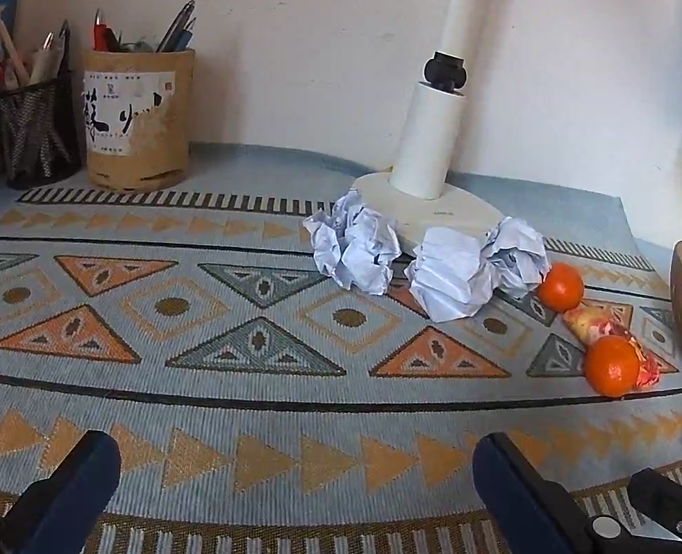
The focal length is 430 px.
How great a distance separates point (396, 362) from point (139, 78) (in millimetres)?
273

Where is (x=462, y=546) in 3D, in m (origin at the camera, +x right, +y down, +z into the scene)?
(0.051, 0.105, 0.140)

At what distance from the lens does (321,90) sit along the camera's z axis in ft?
1.29

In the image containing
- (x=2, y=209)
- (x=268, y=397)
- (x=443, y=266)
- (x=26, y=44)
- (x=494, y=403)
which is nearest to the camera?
(x=268, y=397)

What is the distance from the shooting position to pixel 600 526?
0.06 m

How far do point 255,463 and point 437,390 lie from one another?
102mm

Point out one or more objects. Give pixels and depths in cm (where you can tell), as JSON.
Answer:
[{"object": "tan pen holder", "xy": [137, 119], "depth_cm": 29.1}, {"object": "patterned mat", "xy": [228, 334], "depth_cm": 21.4}, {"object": "mesh pen cup", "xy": [37, 133]}]

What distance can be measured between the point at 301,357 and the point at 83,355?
0.11 metres

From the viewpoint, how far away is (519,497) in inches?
3.09

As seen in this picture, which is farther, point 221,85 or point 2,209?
point 221,85

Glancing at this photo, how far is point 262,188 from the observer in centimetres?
37.2

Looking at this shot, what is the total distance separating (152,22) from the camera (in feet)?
1.06

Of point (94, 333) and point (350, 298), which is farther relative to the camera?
point (350, 298)

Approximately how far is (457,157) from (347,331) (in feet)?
0.98

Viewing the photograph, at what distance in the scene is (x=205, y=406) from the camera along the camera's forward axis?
17.4 centimetres

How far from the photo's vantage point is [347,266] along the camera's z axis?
0.835ft

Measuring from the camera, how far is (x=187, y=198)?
0.33 metres

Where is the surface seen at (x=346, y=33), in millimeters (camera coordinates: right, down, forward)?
(11, -234, 362)
